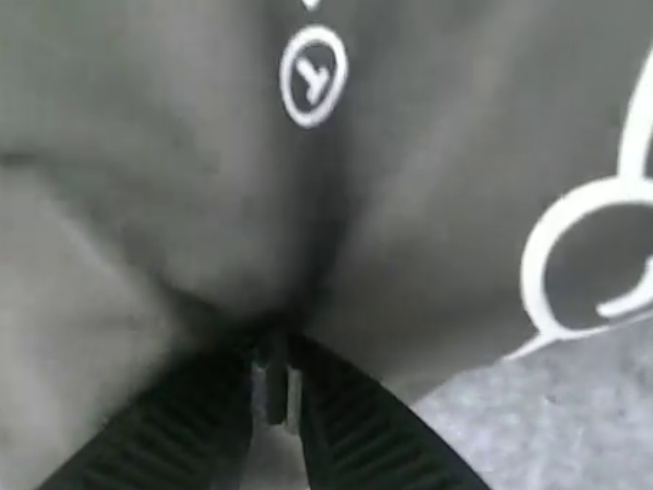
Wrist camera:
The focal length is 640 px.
Which is closest to the camera between the surface at 400,424 and the surface at 3,464? Reply in plain English. Pretty sure it's the surface at 400,424.
I want to know how far the surface at 232,467 is from the camera. I need it in centimetres. Reply in plain English. Approximately 10.6 centimetres.
The surface at 381,241 is how far from the surface at 232,467, in centimetres? Reply in plain English. Looks like 4.6 centimetres.
